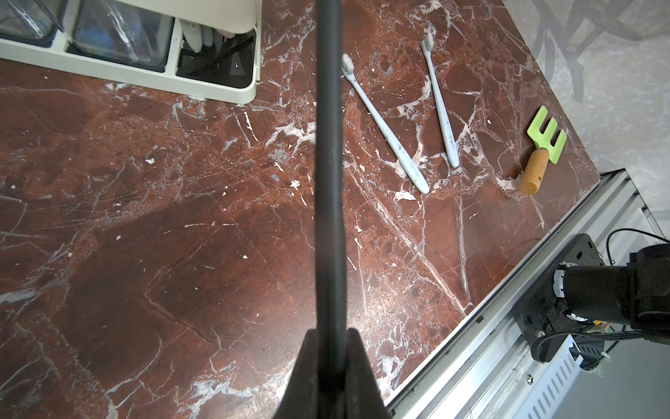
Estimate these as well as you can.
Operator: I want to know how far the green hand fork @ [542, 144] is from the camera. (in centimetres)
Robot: 38.0
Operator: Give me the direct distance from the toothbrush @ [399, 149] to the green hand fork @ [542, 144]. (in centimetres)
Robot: 27.7
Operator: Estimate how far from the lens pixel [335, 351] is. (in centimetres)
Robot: 6.7
